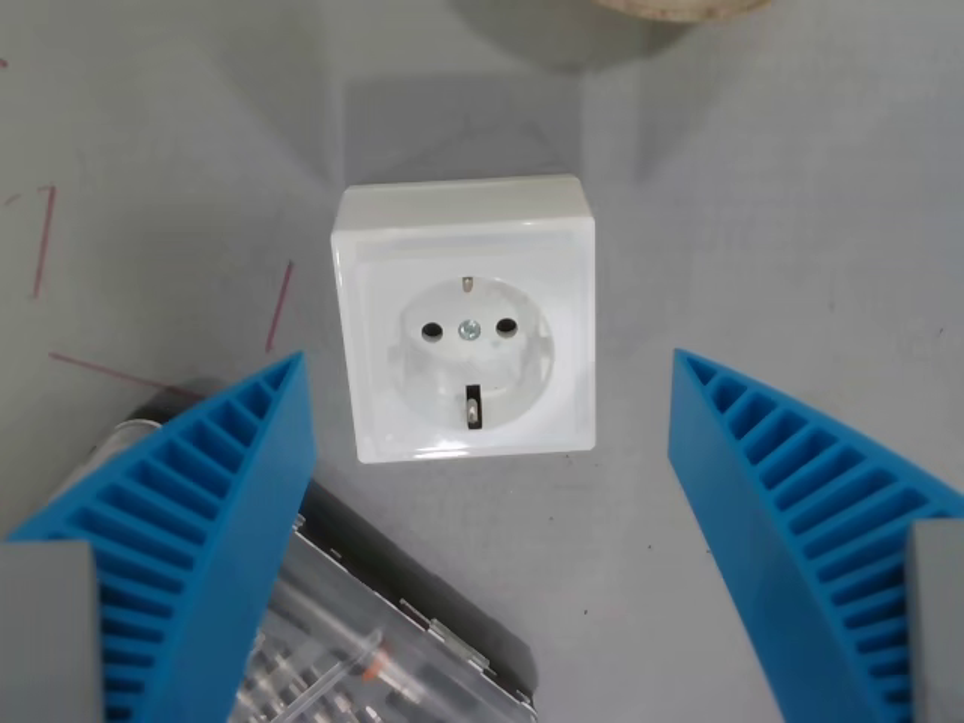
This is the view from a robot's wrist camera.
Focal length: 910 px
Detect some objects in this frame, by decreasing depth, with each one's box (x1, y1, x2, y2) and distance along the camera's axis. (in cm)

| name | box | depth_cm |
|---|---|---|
| clear plastic case | [229, 533, 536, 723] | 28.7 |
| white power socket | [331, 176, 595, 462] | 22.7 |

